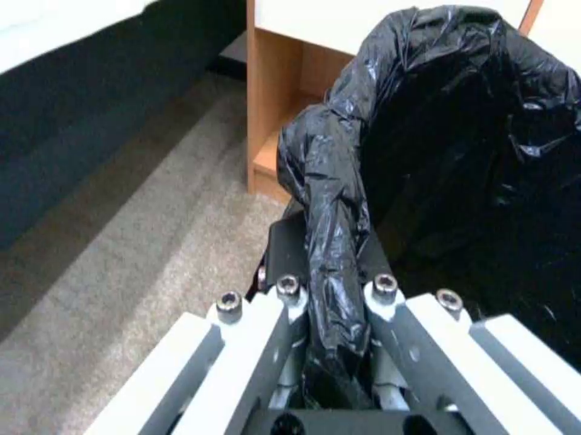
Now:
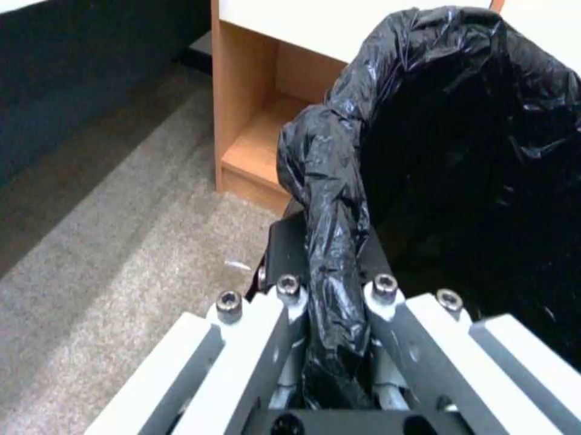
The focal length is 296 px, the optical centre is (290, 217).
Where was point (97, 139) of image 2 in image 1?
[133, 147]
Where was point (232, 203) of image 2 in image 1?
[264, 204]
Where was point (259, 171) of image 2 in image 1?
hidden
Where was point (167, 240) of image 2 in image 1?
[205, 242]
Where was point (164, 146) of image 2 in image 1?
[196, 151]
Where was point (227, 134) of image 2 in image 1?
[259, 136]
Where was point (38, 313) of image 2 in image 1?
[92, 313]
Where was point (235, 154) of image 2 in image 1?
[266, 156]
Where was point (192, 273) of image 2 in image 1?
[230, 273]
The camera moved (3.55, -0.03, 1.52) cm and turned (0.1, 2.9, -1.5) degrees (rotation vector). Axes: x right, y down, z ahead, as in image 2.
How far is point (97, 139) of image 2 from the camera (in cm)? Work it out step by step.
Match in image 1: (133, 147)
Lens distortion: small, but non-square pixels can throw off triangulation
Depth by eye ≈ 71.0 cm
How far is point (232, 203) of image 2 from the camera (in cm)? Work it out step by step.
Match in image 1: (264, 204)
Lens distortion: small
Without the rotation = (264, 204) rotated by (-0.1, -2.9, 1.5) degrees = (249, 204)
Parallax in x = 249 − 232 = 17 px
Pixels from centre = 249 − 290 = -41 px
Depth = (focal length × move right − pixels from centre × move ahead) / parallax = (296 × 3.55 − (-41) × 1.52) / 17 = (1050.8 − (-62.32)) / 17 = 1113.12 / 17 = 65.5 cm
